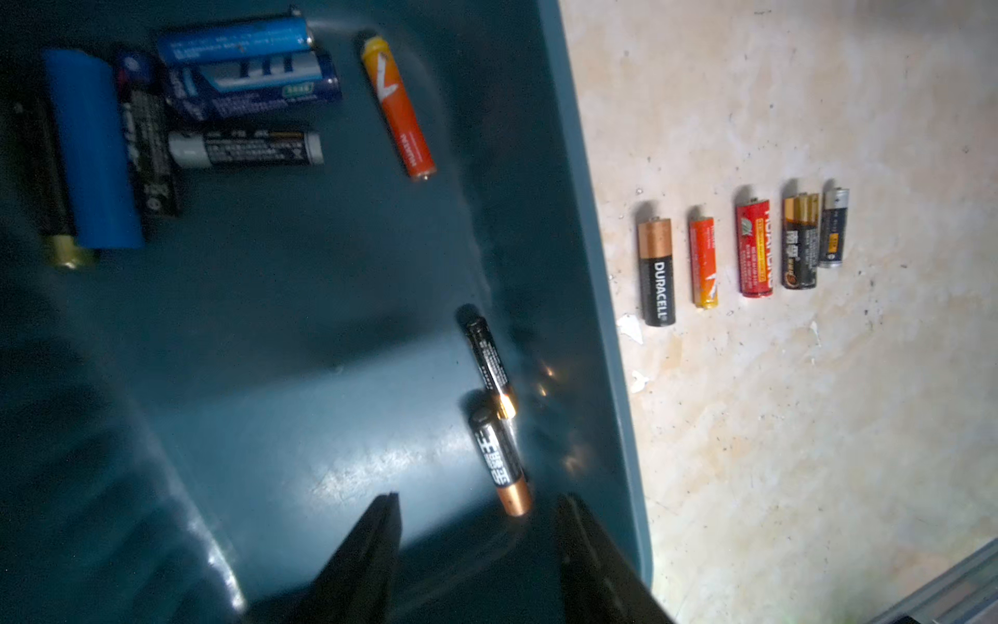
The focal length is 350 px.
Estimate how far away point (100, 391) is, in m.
0.112
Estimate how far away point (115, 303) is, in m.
0.111
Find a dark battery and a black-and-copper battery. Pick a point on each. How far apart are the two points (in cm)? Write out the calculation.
Dark battery: pixel (476, 328), depth ≈ 14.6 cm
Black-and-copper battery: pixel (494, 440), depth ≈ 15.2 cm
Difference across the image ≈ 4.6 cm
Depth difference = 15.2 - 14.6 = 0.6 cm
Distance = sqrt(difference across the image^2 + depth difference^2) = sqrt(4.6^2 + 0.6^2) = 4.6 cm
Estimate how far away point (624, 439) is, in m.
0.106
